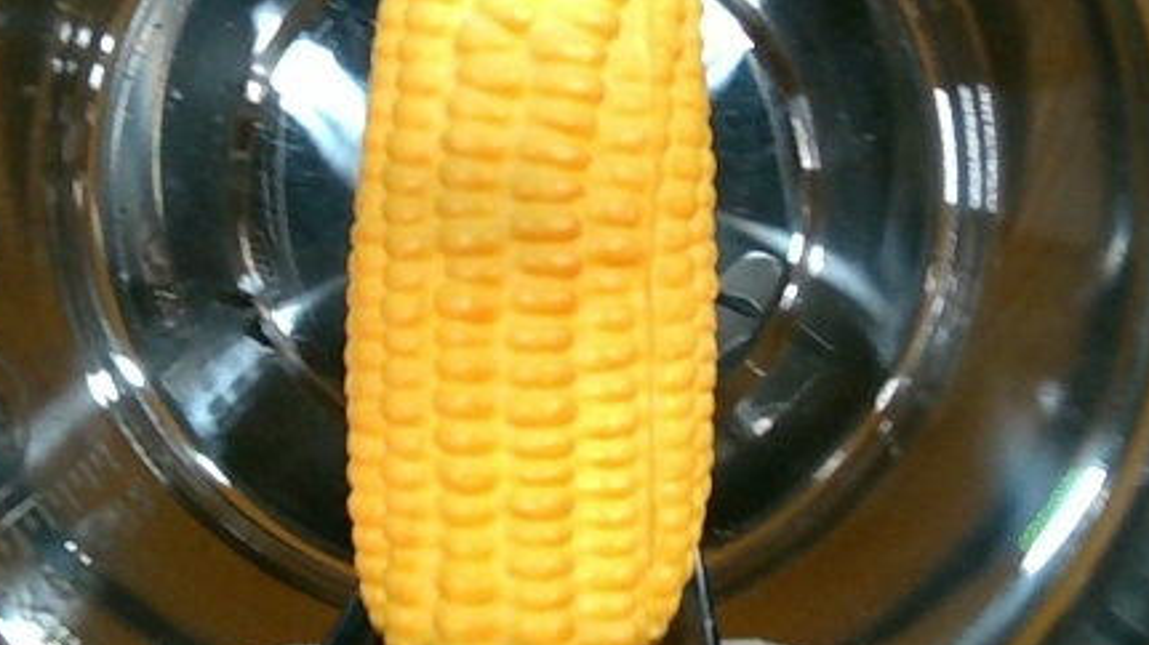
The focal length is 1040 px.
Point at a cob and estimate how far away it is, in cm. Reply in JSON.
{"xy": [531, 358], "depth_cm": 11.6}
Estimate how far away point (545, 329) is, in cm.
11.5
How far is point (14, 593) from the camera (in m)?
0.181
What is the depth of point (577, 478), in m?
0.119
